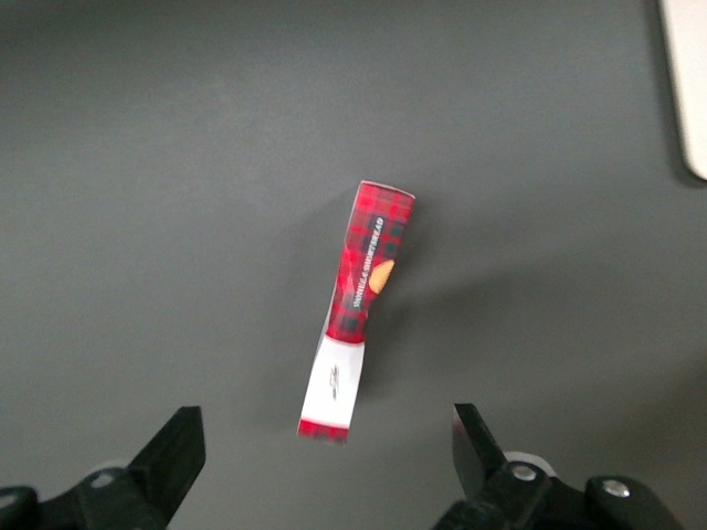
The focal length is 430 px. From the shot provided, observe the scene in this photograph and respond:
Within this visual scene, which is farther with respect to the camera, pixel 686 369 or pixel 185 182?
pixel 686 369

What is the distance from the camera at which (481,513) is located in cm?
8.2

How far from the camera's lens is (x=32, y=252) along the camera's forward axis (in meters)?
0.414

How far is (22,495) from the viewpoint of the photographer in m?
0.098

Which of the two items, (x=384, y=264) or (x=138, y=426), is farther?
(x=138, y=426)

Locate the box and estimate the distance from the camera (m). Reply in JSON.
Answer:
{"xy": [356, 309], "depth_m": 0.326}

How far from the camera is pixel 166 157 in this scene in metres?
0.398

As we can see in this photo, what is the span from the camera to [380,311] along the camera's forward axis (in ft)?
1.417

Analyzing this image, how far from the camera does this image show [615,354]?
445mm

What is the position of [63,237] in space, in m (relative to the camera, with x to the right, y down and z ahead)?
(-0.283, -0.032, 0.412)

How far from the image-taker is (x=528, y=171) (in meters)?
0.406

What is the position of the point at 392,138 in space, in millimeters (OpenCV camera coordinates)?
(34, -123, 398)

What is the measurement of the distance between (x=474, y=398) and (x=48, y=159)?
1.573 ft

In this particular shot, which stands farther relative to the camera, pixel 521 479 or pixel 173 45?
pixel 173 45

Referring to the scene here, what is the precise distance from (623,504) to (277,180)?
0.366m

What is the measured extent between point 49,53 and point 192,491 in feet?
1.496

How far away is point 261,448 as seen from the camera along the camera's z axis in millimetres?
461

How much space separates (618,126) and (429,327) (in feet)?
0.855
